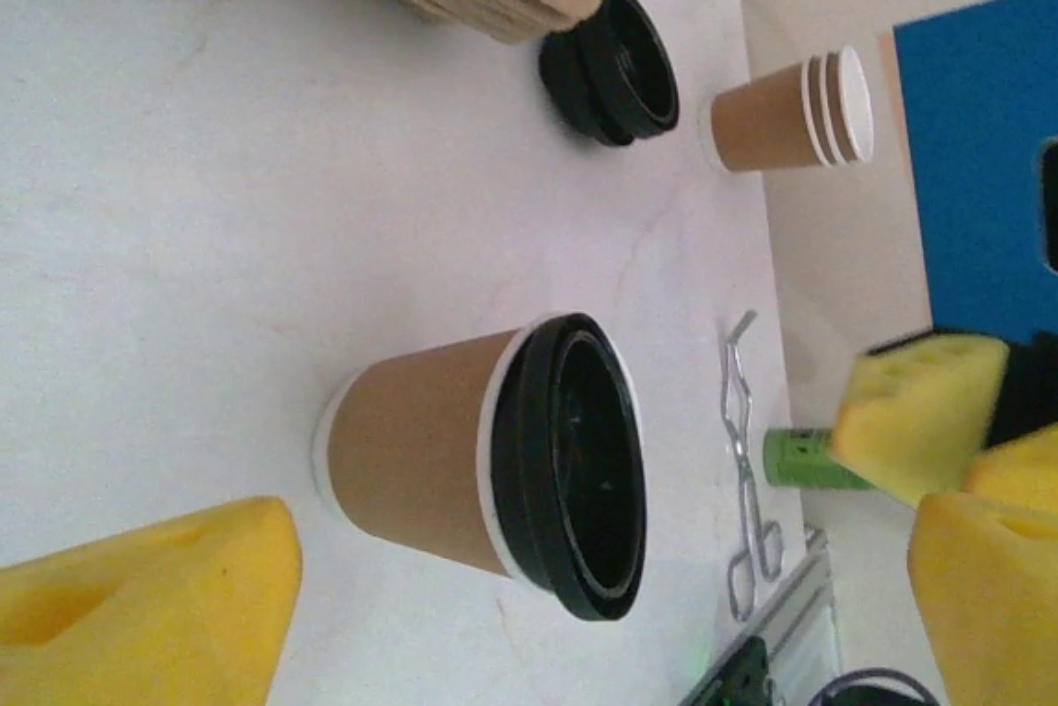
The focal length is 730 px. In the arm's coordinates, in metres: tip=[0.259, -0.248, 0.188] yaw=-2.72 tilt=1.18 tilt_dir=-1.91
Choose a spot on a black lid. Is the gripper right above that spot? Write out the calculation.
Black lid: at (542, 421)
Spot straight below the gripper: (18, 508)
Error right in the image ≈ 0.072 m
Error up in the image ≈ 0.021 m
Image right, in the arm's axes = (cos(yaw), sin(yaw)) = (cos(-2.72), sin(-2.72)) = (-0.912, -0.409)
Image up, in the arm's axes = (-sin(yaw), cos(yaw)) = (0.409, -0.912)
Move = error right · image right + error up · image up = 0.072 · (-0.912, -0.409) + 0.021 · (0.409, -0.912) = (-0.057, -0.049) m
Target = tip + move = (0.259, -0.248) + (-0.057, -0.049) = (0.202, -0.297) m
Distance to move = √((-0.057)² + (-0.049)²) = 0.075 m
Lined up (within 0.02 m)? 0.075 ≥ 0.02, so no
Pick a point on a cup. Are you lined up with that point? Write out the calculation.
Cup: at (485, 452)
Spot straight below the gripper: (18, 508)
Error right in the image ≈ 0.071 m
Error up in the image ≈ 0.013 m
Image right, in the arm's axes = (cos(yaw), sin(yaw)) = (cos(-2.72), sin(-2.72)) = (-0.912, -0.409)
Image up, in the arm's axes = (-sin(yaw), cos(yaw)) = (0.409, -0.912)
Move = error right · image right + error up · image up = 0.071 · (-0.912, -0.409) + 0.013 · (0.409, -0.912) = (-0.059, -0.041) m
Target = tip + move = (0.259, -0.248) + (-0.059, -0.041) = (0.200, -0.289) m
Distance to move = √((-0.059)² + (-0.041)²) = 0.072 m
Lined up (within 0.02 m)? 0.072 ≥ 0.02, so no
